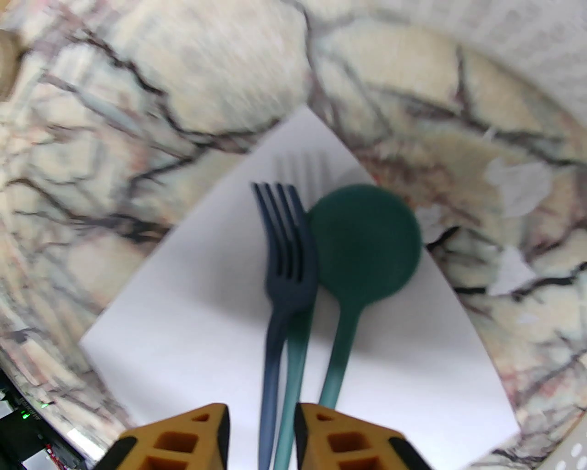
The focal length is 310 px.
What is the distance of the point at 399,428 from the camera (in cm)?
11.3

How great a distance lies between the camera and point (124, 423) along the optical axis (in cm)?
17.4

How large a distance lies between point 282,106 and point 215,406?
110 mm

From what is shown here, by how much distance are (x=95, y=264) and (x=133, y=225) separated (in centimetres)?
4.1

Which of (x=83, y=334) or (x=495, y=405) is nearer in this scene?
(x=495, y=405)

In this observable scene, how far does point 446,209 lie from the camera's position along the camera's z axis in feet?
0.33

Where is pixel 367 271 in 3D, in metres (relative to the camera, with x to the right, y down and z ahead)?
(0.035, 0.011, 0.100)

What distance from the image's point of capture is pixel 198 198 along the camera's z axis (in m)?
0.13

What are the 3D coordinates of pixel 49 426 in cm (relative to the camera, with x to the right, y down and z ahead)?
(-25.6, 22.4, 23.5)

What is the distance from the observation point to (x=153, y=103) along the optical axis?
0.436ft

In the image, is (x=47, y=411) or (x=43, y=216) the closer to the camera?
(x=43, y=216)

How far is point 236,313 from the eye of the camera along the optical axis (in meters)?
0.13

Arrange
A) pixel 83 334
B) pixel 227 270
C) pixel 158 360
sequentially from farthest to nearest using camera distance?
pixel 83 334 → pixel 158 360 → pixel 227 270

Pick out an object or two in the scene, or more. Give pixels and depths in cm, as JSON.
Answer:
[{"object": "paper napkin", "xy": [183, 321], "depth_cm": 14.0}, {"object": "table", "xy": [137, 69], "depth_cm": 13.4}, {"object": "round-bowled spoon", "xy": [367, 238], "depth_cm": 9.8}, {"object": "dark fork", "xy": [284, 248], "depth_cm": 11.3}, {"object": "teal handle", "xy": [293, 367], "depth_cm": 12.3}]

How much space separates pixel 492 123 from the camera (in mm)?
88

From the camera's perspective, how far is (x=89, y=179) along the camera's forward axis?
0.500 ft

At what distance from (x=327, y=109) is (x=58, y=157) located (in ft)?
0.55

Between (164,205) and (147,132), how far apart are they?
1.48 inches
